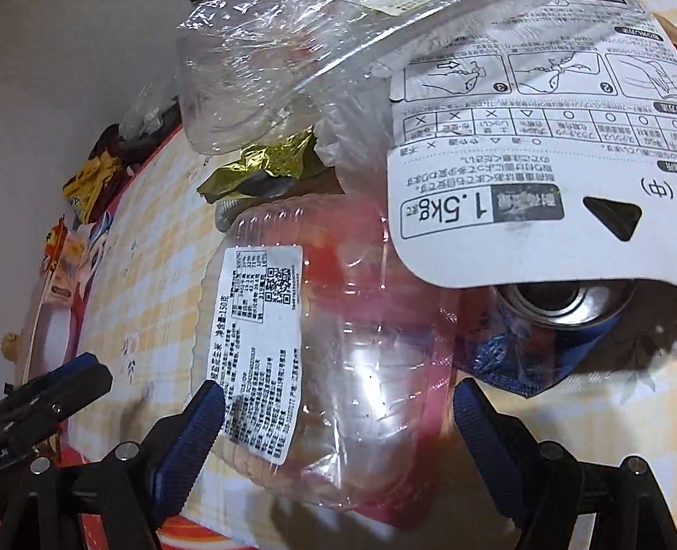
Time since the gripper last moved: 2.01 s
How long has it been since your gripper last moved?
It has been 2.01 s since my gripper last moved.
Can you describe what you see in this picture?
Your two gripper fingers are reaching toward a clear plastic container with a white label, lying among other packaging and a large white printed card on a yellow and white checked tablecloth.
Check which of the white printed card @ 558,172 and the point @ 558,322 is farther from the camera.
point @ 558,322
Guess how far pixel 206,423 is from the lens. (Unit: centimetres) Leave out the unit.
9.2
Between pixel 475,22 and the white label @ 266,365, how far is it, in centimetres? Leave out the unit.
13.8
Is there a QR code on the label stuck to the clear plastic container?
Yes, the container's label has a QR code on it.
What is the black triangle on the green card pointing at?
The card with the black triangle is white, not green.
